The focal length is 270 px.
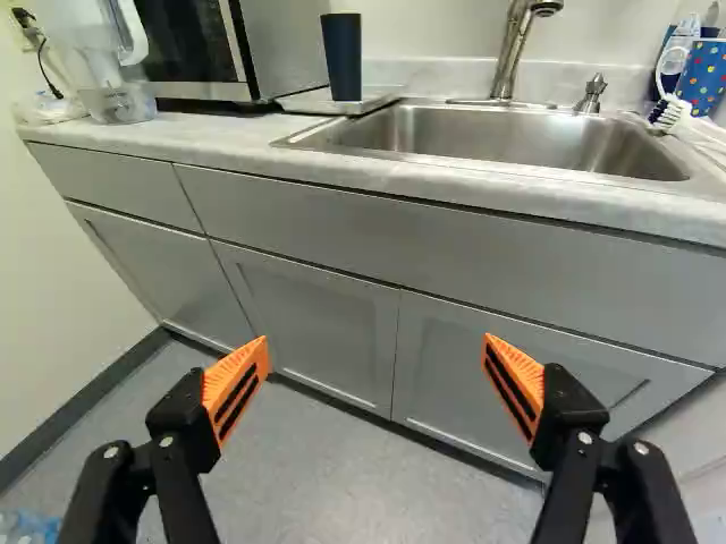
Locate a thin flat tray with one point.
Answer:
(319, 103)

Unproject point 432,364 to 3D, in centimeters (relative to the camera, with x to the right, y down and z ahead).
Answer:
(12.0, 16.4, 55.0)

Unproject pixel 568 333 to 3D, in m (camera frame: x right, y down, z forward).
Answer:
(0.277, 0.072, 0.383)

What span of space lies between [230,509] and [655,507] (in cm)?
99.2

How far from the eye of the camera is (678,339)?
33.6 centimetres

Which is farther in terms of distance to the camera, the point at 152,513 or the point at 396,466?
the point at 396,466

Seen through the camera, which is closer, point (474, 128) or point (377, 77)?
point (474, 128)

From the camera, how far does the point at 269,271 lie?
54.4 centimetres

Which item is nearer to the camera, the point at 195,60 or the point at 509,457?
the point at 195,60

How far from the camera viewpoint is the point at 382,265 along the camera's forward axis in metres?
0.426

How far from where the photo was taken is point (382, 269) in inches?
16.91

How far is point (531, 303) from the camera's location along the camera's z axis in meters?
0.367

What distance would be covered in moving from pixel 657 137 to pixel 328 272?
1.987 feet

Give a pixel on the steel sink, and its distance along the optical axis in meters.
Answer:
[511, 137], 0.615 meters

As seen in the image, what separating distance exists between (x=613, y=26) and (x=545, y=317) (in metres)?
0.681

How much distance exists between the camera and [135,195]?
58.5cm

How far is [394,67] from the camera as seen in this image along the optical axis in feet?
2.389

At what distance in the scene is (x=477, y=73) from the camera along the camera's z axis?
2.198 ft

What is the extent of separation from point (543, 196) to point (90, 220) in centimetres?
103.4

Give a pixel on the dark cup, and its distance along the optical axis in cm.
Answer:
[344, 56], 53.9 cm
